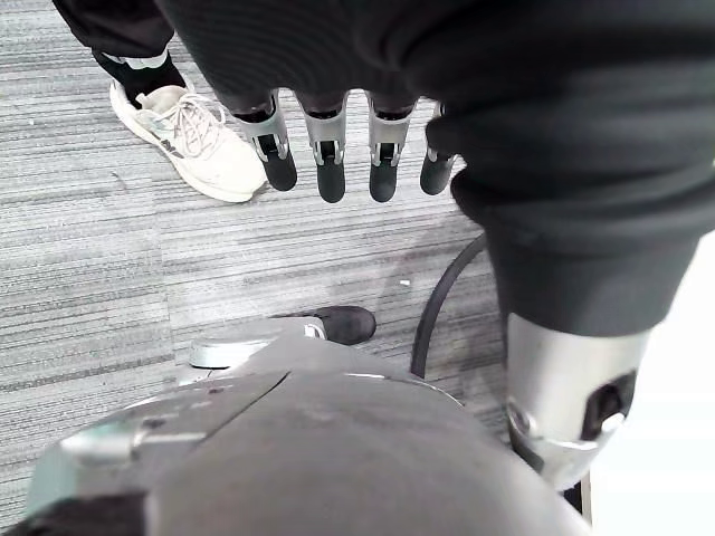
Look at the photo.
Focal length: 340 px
- nearest to cam (the spot at pixel (412, 188)|the spot at pixel (329, 39)): spot at pixel (329, 39)
- nearest to cam (the spot at pixel (434, 477)|the spot at pixel (82, 241)): spot at pixel (434, 477)
- the spot at pixel (28, 350)–the spot at pixel (412, 188) distance (centimeters): 64.8
- camera-to-spot at pixel (28, 350) distance (centimeters): 48.3
- the spot at pixel (133, 277) z-depth (centimeters): 52.0
- the spot at pixel (342, 289) z-depth (centimeters): 56.6
- direct distance the spot at pixel (133, 277)–the spot at pixel (329, 39) (centimeters): 57.1
